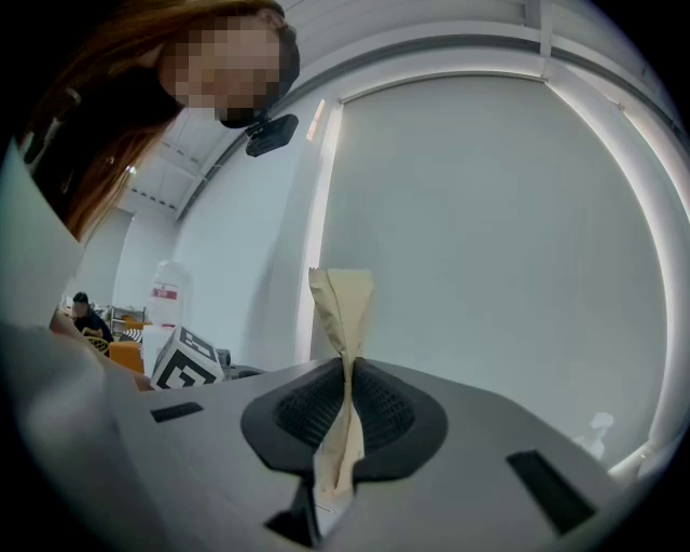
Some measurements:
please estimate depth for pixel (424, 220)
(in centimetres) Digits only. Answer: 45.0
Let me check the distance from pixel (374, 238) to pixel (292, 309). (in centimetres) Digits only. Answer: 35.1
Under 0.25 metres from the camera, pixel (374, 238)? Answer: no
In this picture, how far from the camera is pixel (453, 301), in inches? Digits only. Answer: 14.4
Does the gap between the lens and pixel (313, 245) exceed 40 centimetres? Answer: yes
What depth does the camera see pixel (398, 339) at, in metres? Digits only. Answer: 0.405
